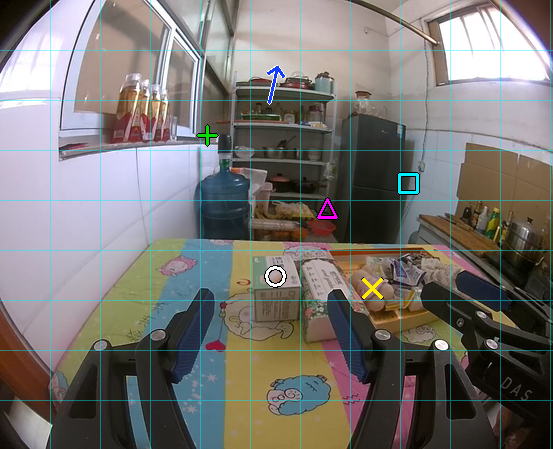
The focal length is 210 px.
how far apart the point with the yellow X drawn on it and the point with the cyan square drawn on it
2.25 m.
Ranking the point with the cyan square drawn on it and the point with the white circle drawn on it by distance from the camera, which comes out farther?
The point with the cyan square drawn on it.
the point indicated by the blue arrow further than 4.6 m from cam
No.
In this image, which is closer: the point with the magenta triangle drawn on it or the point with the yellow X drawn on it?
The point with the yellow X drawn on it.
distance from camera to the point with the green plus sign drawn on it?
1.59 m.
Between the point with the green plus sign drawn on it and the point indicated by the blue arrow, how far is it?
1.25 m.
